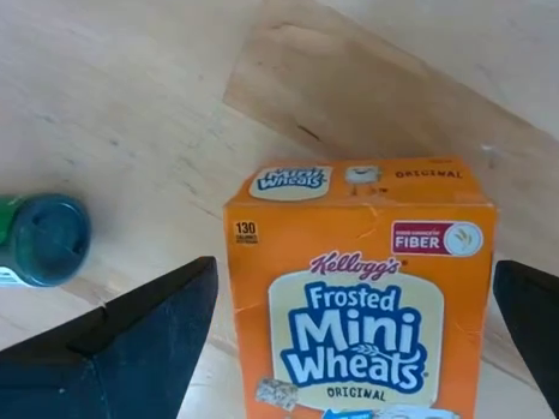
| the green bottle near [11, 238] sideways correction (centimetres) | left 11.5 |
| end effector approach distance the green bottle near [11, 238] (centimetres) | 2.1 |
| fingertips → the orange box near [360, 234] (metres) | 0.014 |
